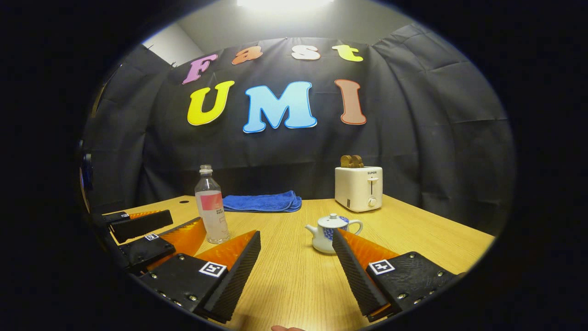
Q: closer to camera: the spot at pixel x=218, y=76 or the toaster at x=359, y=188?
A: the toaster at x=359, y=188
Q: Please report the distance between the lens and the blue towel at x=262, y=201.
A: 580 mm
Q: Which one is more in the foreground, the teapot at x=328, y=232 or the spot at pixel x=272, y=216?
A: the teapot at x=328, y=232
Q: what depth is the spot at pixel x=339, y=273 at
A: 174 mm
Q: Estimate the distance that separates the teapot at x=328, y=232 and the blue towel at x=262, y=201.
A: 397 mm
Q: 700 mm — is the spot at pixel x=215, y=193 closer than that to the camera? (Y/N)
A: Y
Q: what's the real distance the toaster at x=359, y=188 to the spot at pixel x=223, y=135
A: 652 mm
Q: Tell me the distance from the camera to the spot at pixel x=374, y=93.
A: 660 mm
